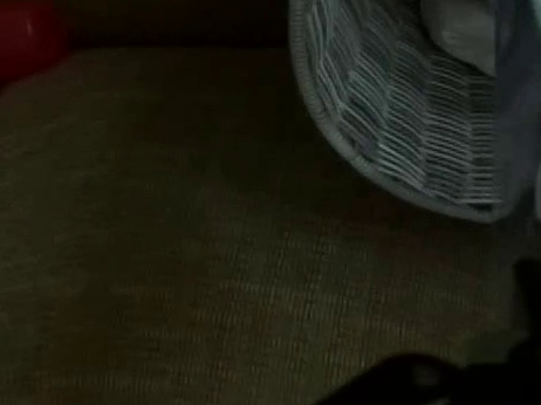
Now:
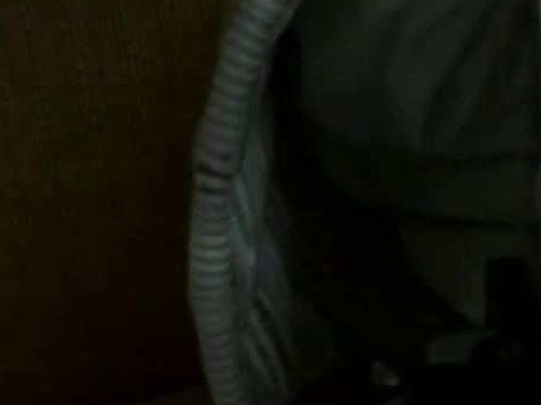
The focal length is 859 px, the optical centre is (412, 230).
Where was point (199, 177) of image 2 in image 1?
out of view
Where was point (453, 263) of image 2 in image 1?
[444, 10]
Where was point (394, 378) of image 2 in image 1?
on the gripper
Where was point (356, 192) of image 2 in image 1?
out of view
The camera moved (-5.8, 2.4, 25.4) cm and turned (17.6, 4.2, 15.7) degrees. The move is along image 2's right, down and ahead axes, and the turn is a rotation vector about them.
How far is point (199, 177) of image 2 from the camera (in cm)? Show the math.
Match in image 1: out of view, so can't triangulate
Estimated depth ≈ 18.0 cm
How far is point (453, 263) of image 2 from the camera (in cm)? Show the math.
Match in image 1: (444, 10)
Lens distortion: small
Corrected for the turn = (444, 10) rotated by (-17.6, -4.2, -15.7) degrees = (358, 283)
Shift in x = 358 - 453 = -95 px
Pixels from centre = 358 - 412 = -54 px
Depth = (focal length · move right - pixels from centre · move ahead) / shift = (859 · (-5.8) - (-54) · 25.4) / (-95) = (-4982.2 - (-1371.6)) / (-95) = -3610.6 / (-95) = 38.0 cm
